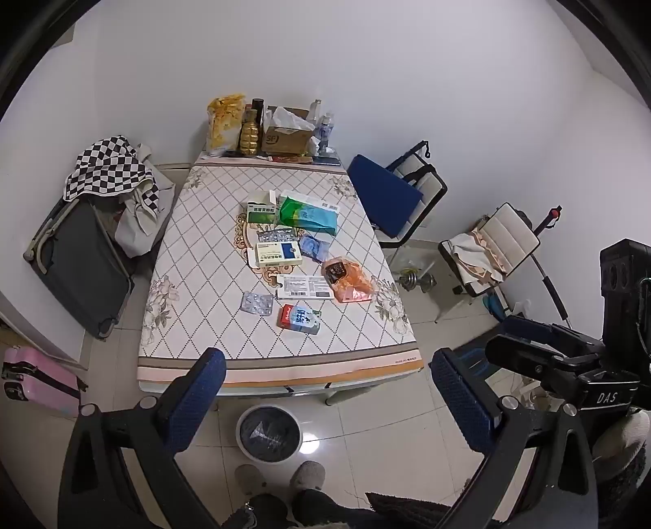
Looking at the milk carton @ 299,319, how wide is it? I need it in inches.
1.9 in.
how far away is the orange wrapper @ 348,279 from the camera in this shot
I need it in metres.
0.536 m.
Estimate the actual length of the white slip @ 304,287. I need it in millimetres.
105 mm.
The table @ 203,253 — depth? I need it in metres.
0.488 m.
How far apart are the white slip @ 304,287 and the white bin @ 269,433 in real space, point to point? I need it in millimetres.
651 mm.
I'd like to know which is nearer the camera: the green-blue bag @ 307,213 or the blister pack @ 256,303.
The blister pack.
